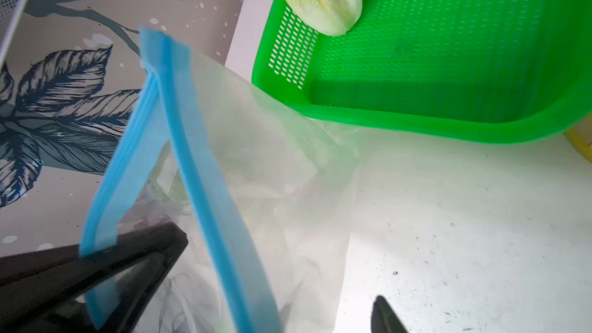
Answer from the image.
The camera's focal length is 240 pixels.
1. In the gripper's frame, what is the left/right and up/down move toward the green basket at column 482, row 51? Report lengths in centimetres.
right 18.9 centimetres / up 8.0 centimetres
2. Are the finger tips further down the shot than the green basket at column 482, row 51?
yes
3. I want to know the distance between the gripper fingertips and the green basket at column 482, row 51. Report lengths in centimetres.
32.2 centimetres
